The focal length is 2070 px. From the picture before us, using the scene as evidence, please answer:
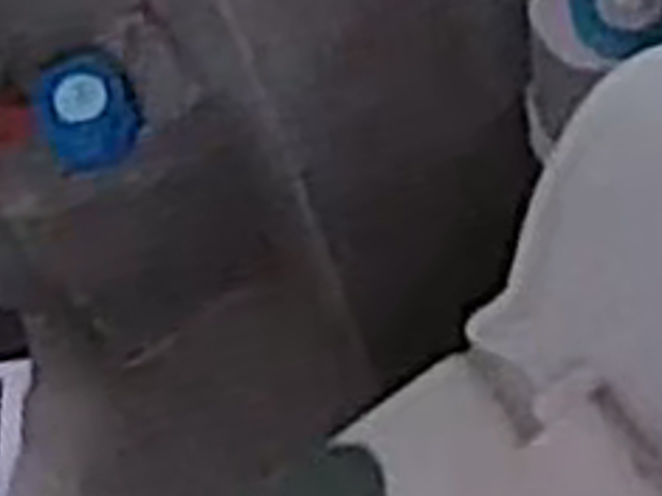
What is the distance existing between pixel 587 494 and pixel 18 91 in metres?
0.464

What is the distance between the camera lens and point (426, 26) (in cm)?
115.4

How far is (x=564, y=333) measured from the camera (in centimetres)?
110.7

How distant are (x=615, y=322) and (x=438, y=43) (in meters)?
0.203

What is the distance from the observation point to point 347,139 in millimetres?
1199

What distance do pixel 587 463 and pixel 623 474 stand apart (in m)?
0.023

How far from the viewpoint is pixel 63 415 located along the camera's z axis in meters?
1.582

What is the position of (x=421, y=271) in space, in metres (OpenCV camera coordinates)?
(0.060, 0.016, 1.383)

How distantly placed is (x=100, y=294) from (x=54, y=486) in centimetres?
15.5

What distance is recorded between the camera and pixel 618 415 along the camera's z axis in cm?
111.1

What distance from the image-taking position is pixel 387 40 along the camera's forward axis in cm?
114.5

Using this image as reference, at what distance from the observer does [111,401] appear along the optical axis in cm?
159.2

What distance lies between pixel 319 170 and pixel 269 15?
7.01 inches

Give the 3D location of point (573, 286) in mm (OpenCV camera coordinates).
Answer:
(127, 20, 1084)

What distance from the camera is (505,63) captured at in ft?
3.943

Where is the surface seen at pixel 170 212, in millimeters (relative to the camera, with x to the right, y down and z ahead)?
(-112, -25, 1479)

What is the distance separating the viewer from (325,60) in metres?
1.122
